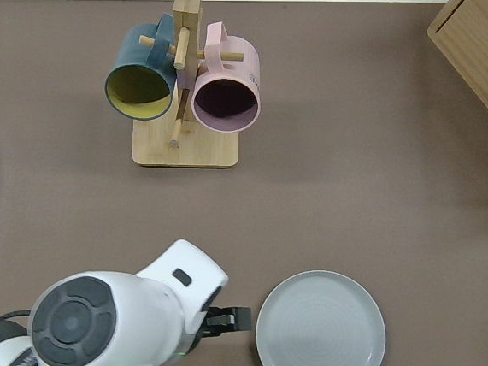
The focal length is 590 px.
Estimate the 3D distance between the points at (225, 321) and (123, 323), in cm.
22.9
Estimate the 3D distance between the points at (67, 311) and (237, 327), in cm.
25.8
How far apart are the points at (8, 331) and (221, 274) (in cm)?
19.8
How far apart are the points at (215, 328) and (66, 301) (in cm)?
28.1
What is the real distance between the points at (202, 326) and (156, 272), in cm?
10.1
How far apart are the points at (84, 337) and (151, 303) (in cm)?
7.6
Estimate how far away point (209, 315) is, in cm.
65.7
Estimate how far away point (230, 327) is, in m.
0.643
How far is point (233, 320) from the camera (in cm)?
64.6
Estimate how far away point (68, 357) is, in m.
0.421
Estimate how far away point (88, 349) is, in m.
0.420
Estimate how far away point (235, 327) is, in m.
0.644
